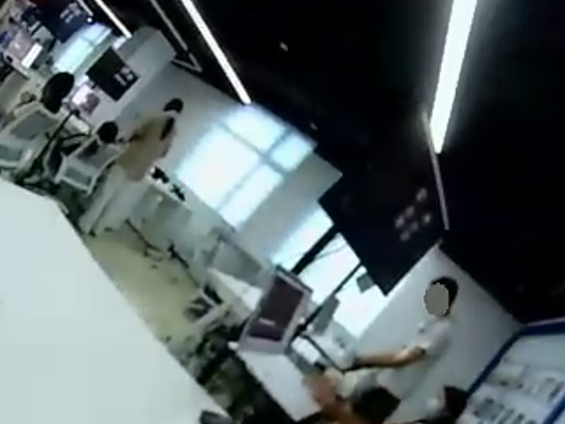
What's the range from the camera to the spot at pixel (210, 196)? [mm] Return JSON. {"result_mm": 5040}
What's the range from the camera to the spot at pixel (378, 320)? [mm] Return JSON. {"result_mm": 4264}
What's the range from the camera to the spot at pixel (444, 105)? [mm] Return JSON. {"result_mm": 2192}
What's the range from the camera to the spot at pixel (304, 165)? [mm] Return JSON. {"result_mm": 5110}
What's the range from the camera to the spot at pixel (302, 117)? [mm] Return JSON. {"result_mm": 5049}
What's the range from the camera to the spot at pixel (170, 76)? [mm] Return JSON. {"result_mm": 5859}
